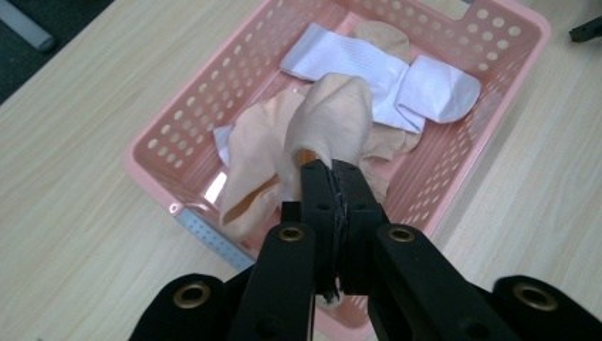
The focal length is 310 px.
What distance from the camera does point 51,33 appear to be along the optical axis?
3.645ft

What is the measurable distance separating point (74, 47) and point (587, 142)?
56.2cm

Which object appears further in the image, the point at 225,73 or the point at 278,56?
the point at 278,56

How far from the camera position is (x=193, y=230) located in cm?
20.7

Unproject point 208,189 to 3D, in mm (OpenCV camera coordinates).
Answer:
(-90, 18, 298)

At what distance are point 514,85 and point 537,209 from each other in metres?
0.13

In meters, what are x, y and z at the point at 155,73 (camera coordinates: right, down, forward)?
(-0.161, -0.108, 0.340)

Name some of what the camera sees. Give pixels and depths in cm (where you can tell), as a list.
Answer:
- beige sock (320,131)
- pink perforated basket (497,43): 28.0 cm

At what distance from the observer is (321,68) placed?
31.7 cm

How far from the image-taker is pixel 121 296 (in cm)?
27.5

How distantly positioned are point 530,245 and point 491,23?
7.98 inches

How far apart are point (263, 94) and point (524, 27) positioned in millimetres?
241

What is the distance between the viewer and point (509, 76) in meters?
0.26

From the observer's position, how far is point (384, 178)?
290 mm

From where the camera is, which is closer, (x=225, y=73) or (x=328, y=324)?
(x=328, y=324)

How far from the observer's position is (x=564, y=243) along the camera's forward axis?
279 mm

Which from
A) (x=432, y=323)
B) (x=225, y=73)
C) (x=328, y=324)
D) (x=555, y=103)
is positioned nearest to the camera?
(x=432, y=323)

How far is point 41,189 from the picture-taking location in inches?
12.00
